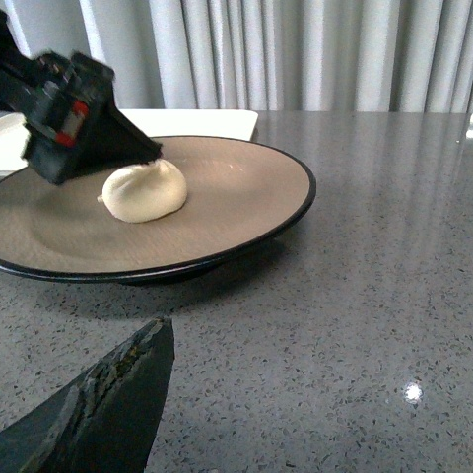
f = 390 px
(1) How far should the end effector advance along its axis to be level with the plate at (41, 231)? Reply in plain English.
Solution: 0.145m more.
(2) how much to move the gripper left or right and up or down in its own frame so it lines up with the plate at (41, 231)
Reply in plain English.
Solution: The alignment correction needed for the plate at (41, 231) in the gripper frame is 0.171m to the left and 0.051m down.
